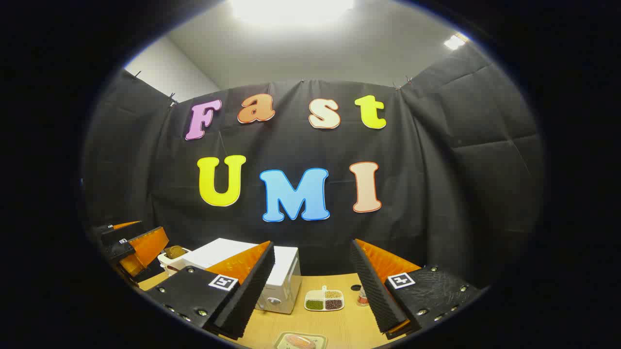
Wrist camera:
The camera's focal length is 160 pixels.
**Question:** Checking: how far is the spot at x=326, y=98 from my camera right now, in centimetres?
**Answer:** About 84.1cm.

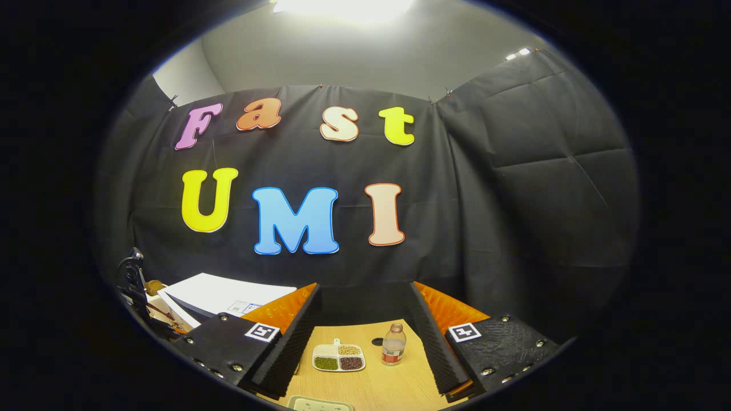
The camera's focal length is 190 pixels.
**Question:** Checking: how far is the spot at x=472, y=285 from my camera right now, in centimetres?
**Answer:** About 57.4cm.

